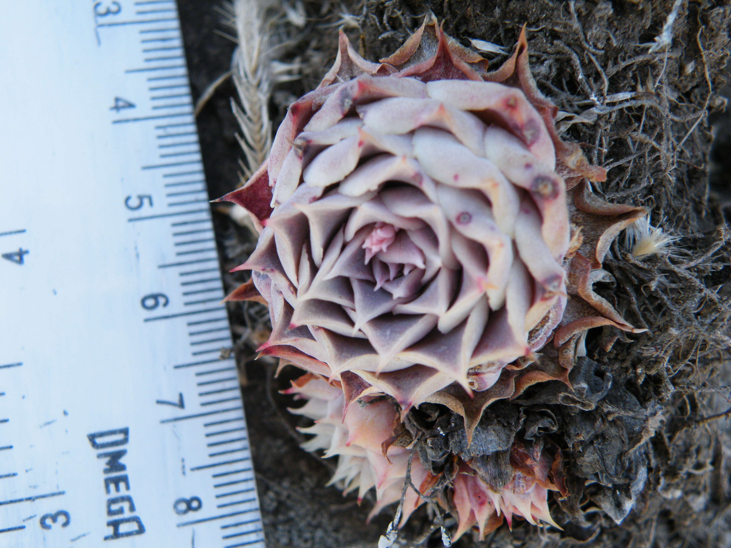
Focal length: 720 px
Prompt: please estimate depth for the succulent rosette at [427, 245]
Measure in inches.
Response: 2.7 inches

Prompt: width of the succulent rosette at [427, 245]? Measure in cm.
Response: 3.8 centimeters

